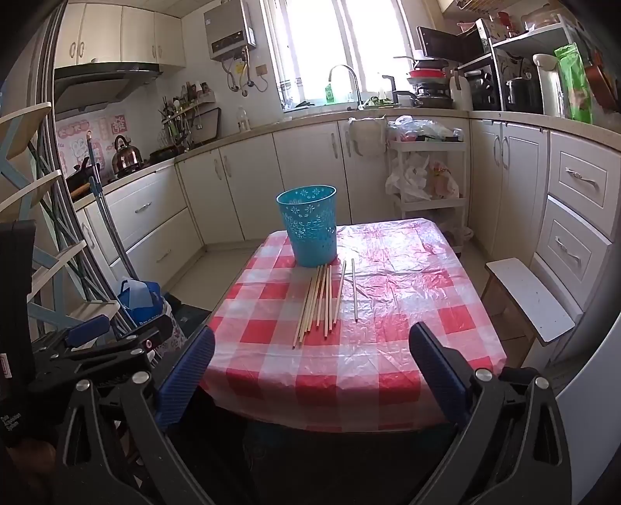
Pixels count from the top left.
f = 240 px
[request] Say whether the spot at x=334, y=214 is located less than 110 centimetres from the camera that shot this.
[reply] yep
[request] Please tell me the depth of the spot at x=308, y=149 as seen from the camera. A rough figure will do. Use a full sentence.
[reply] The spot at x=308, y=149 has a depth from the camera of 122 centimetres.
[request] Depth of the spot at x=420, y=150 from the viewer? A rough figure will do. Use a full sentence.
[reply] From the look of it, the spot at x=420, y=150 is 87 centimetres from the camera.
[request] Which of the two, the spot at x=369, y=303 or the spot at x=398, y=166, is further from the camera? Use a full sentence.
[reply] Between the spot at x=369, y=303 and the spot at x=398, y=166, the one lying at greater depth is the spot at x=398, y=166.
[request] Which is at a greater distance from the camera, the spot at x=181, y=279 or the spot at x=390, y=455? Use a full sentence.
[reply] When the spot at x=181, y=279 and the spot at x=390, y=455 are compared by camera distance, the farther is the spot at x=181, y=279.
